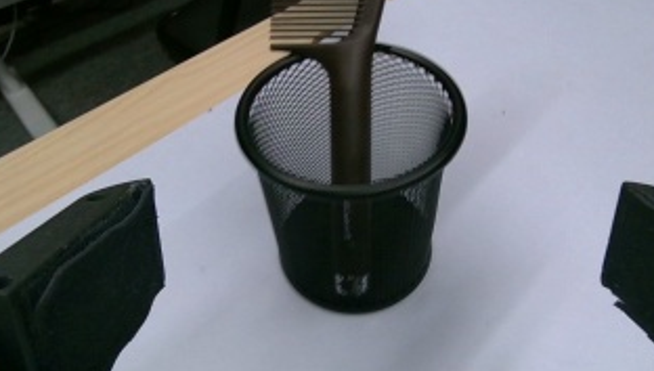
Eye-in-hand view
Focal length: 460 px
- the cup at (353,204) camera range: 0.158 m
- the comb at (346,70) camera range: 0.180 m
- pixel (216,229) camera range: 0.266 m
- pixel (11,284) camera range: 0.060 m
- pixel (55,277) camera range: 0.065 m
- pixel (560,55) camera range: 0.355 m
